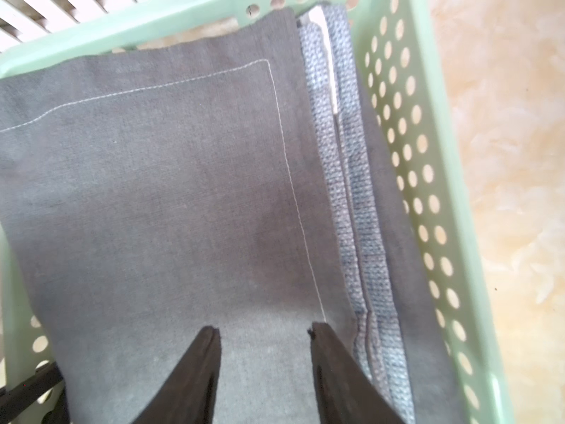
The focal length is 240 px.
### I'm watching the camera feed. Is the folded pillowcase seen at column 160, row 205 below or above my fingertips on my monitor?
above

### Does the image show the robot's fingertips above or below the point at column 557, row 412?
above

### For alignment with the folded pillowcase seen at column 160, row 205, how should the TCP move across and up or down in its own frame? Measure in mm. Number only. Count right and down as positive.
-57, -30

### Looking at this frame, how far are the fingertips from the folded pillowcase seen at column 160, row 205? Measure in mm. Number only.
87

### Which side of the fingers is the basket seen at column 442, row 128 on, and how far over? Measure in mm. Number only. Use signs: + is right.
+86

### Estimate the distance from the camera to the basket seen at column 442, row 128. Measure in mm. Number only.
113

